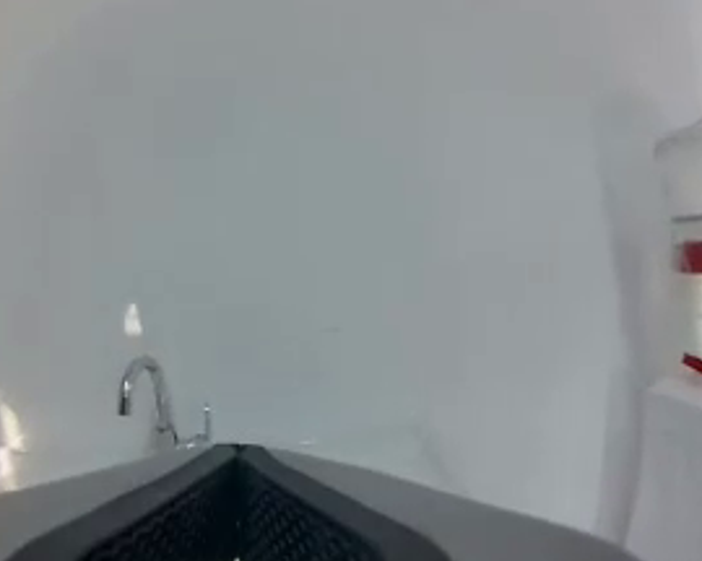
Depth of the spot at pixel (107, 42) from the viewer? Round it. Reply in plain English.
The camera is separated from the spot at pixel (107, 42) by 66 centimetres.
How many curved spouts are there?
Just one.
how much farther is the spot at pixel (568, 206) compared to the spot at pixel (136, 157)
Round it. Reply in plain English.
Depth-wise, the spot at pixel (568, 206) exceeds the spot at pixel (136, 157) by 20 centimetres.
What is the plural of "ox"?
Oxen.
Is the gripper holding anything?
No, it doesn't appear to be holding or touching anything.
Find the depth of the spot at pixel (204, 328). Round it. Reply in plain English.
In camera coordinates, the spot at pixel (204, 328) has a depth of 73 centimetres.
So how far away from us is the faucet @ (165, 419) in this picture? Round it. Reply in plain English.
As far as I can tell, the faucet @ (165, 419) is 67 centimetres from the camera.
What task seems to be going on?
No clear task is visible; the camera is mostly facing a plain, pale wall.
